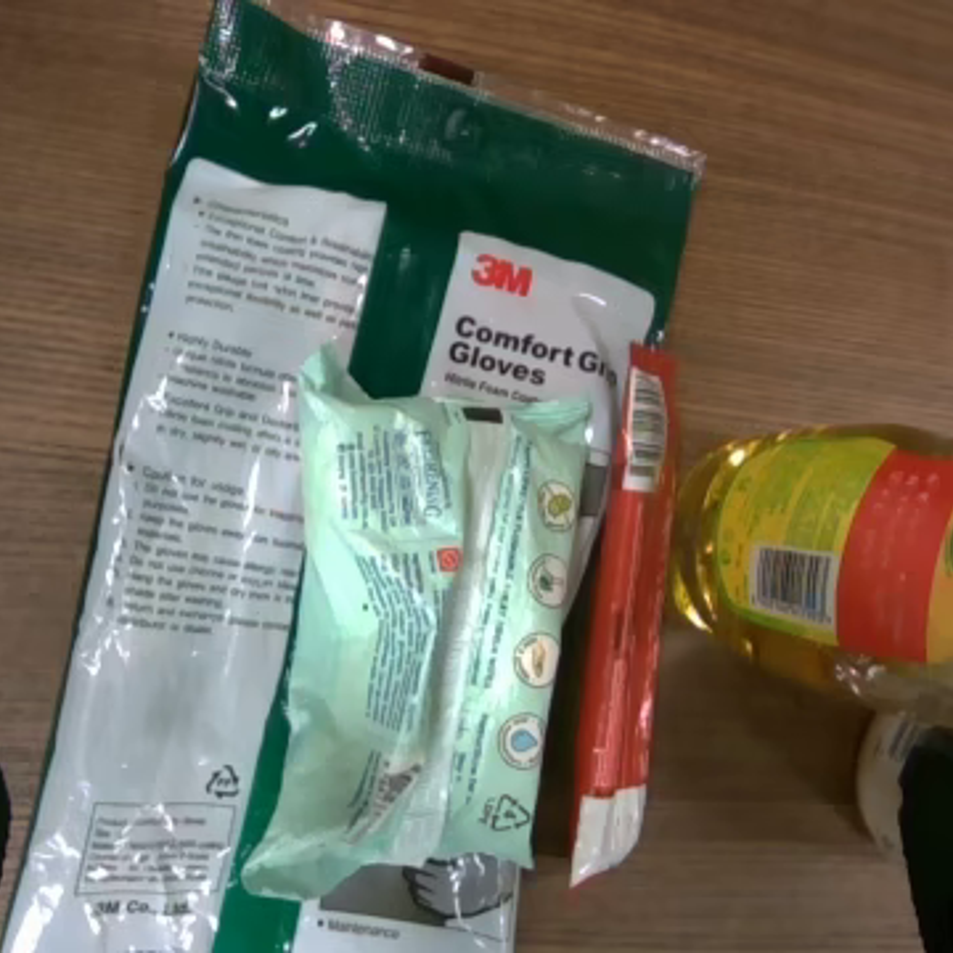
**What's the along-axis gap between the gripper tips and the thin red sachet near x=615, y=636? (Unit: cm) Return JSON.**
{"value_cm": 11.8}

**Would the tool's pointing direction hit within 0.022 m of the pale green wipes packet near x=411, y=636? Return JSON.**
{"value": false}

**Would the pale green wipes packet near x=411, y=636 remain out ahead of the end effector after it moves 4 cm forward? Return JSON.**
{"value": true}

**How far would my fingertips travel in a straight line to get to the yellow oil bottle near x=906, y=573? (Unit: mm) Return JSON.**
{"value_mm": 112}

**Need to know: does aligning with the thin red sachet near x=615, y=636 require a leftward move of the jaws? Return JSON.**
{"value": false}

